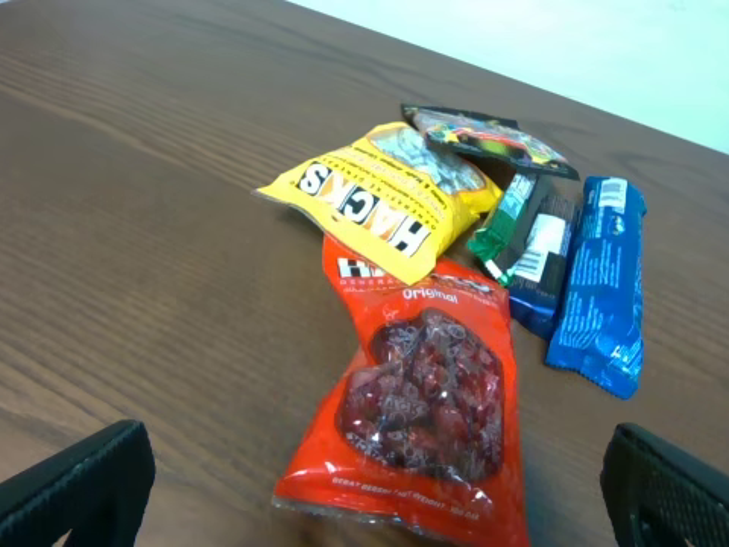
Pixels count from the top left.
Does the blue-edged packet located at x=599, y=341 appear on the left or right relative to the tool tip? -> right
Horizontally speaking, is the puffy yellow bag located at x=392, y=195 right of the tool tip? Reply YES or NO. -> YES
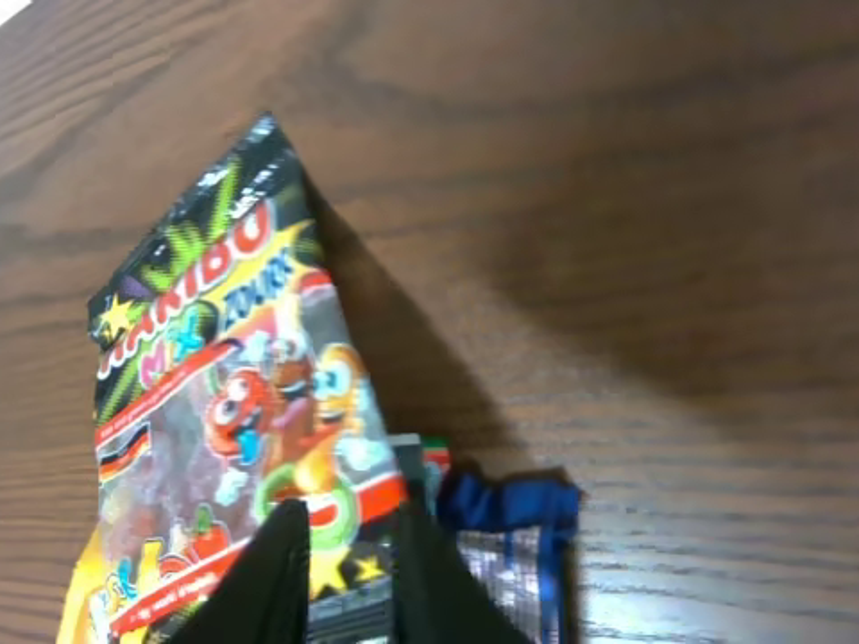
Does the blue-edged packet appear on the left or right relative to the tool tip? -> right
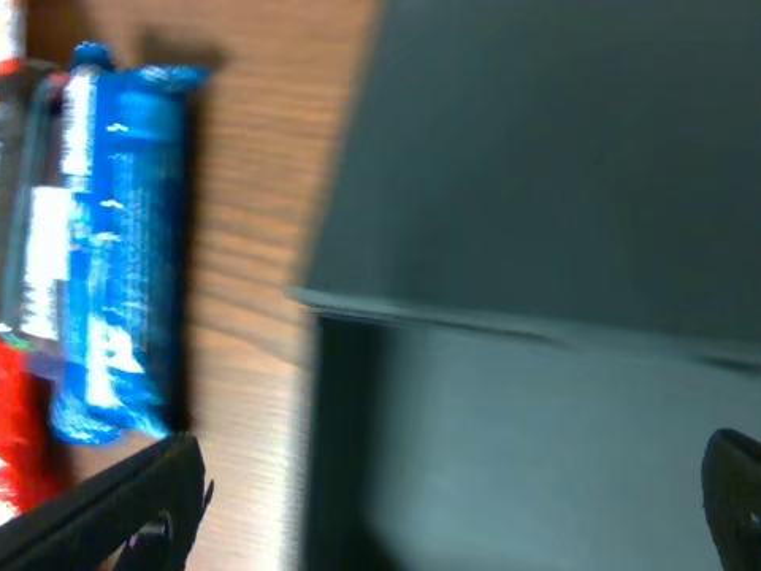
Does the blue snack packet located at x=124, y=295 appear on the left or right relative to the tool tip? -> left
